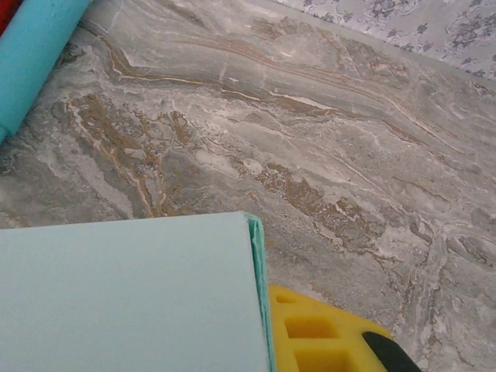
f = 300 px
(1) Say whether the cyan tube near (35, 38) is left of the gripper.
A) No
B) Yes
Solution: B
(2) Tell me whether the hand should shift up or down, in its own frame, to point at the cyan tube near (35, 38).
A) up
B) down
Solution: A
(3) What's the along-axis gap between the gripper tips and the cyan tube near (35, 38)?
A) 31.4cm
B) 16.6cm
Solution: B
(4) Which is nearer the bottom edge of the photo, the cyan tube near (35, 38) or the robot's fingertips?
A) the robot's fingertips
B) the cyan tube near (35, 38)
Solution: A
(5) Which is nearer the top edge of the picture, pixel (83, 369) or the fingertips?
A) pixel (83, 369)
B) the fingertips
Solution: B
